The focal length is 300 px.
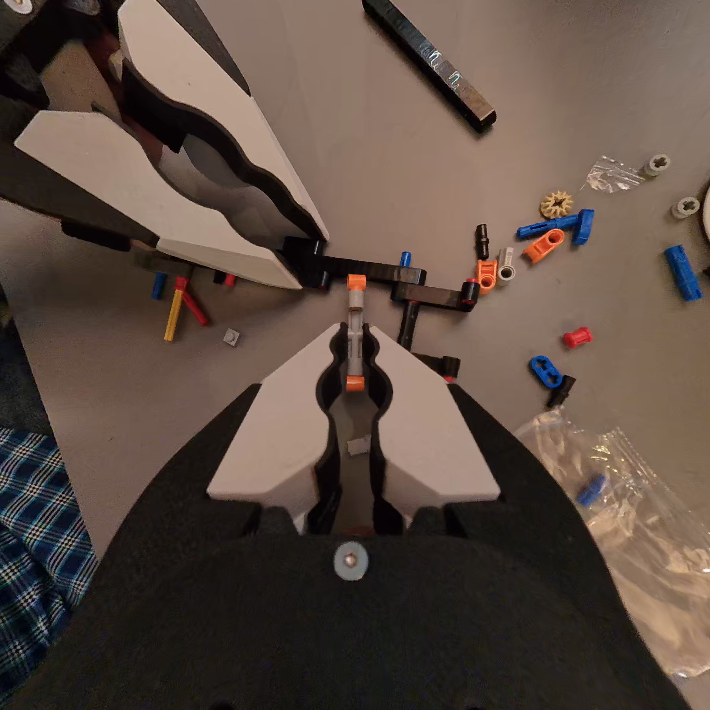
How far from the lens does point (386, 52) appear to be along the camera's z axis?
162mm

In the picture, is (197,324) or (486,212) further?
(197,324)

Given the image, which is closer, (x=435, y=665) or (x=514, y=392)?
(x=435, y=665)

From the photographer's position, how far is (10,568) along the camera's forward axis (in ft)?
0.618

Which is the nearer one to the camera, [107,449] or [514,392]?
[514,392]

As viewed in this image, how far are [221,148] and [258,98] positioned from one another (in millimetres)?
83

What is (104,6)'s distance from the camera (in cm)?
9.8

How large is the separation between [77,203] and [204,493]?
0.102 m

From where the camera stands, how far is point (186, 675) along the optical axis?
0.038 meters

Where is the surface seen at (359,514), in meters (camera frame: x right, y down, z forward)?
(0.003, 0.081, 0.152)

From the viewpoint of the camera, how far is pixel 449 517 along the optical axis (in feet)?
0.200

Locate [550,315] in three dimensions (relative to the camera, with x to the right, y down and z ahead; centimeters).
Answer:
(9.0, -1.8, 13.8)

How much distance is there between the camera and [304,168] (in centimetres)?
16.9

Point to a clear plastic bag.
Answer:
[614, 519]

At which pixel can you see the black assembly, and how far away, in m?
(376, 265), 0.149 m

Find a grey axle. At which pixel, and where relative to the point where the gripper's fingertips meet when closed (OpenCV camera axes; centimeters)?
(355, 345), offset (0.0, 1.1, -0.9)

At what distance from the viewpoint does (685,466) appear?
0.404 ft

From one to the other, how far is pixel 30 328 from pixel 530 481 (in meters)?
0.305

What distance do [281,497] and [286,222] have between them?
0.152 meters

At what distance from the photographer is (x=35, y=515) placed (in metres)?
0.204
